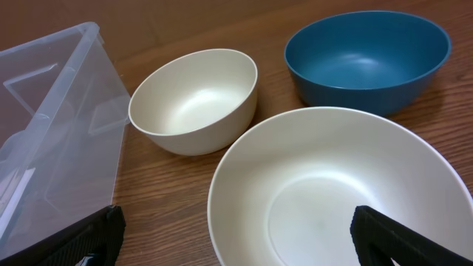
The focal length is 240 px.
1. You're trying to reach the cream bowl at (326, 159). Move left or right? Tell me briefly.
Right, I think.
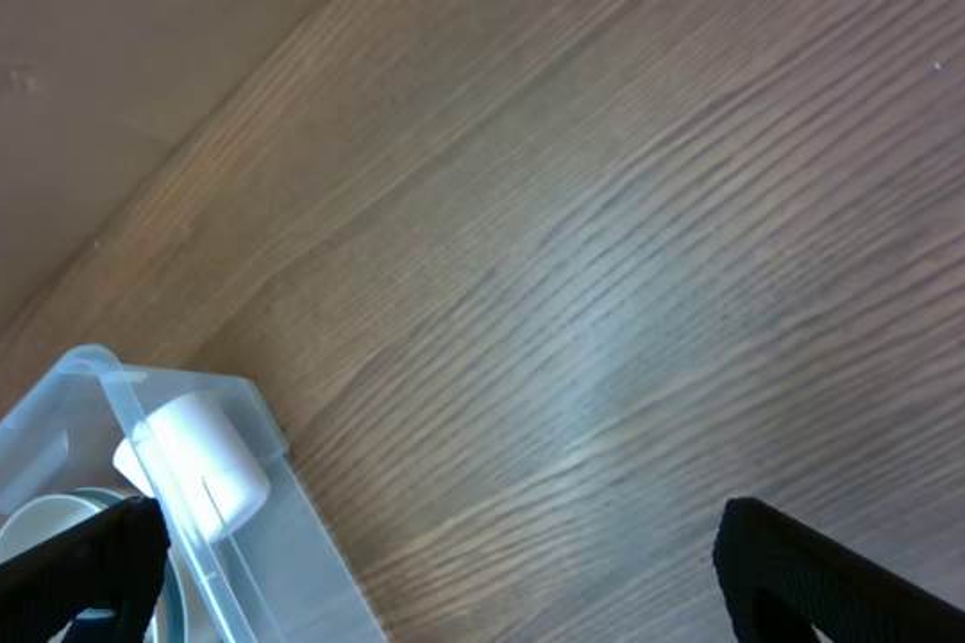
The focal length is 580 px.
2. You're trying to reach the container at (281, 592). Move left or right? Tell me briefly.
Left, I think.
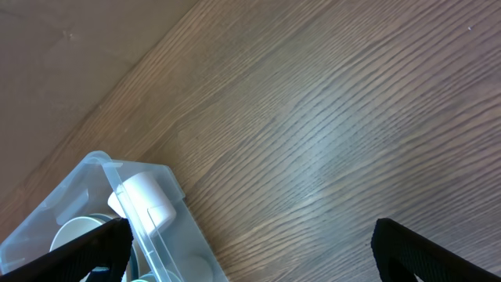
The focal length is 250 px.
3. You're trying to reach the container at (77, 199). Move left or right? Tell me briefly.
Left, I think.
